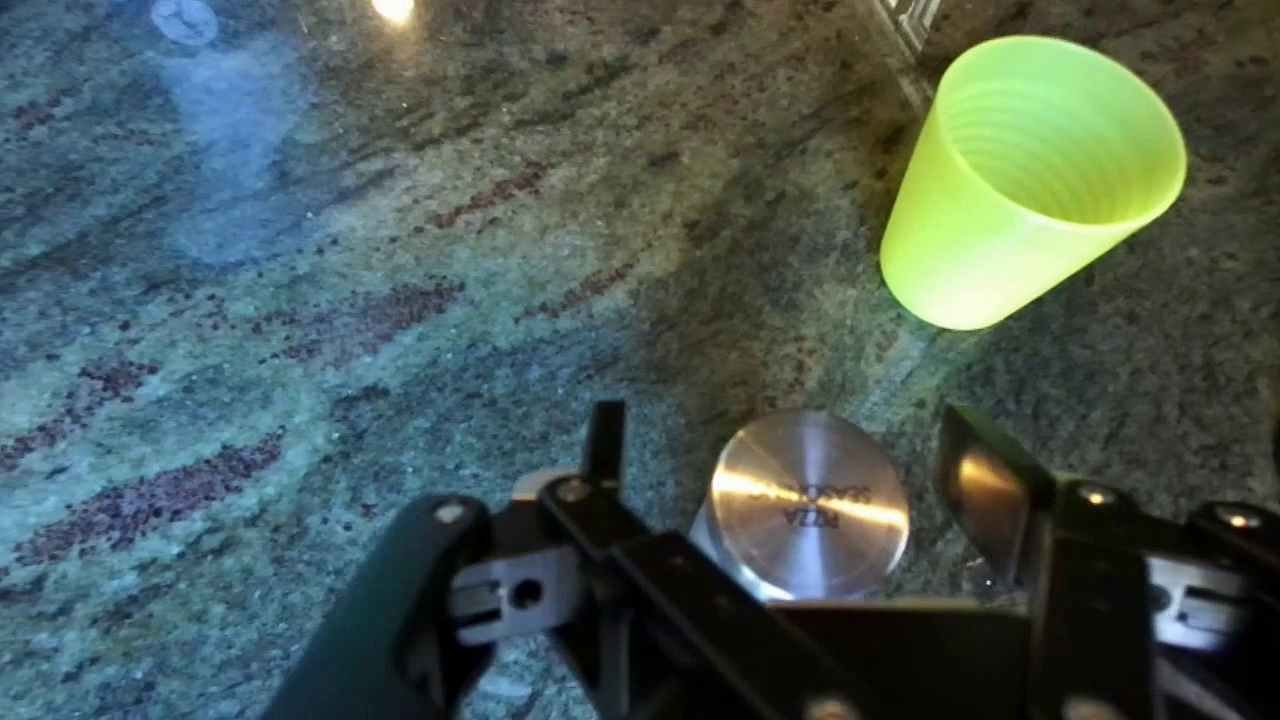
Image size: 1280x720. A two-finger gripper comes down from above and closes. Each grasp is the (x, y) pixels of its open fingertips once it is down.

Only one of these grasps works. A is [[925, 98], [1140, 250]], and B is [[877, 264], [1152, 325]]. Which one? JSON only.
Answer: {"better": "A", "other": "slips"}

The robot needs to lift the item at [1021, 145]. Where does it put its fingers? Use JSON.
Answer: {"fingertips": [[899, 116], [1133, 263]]}

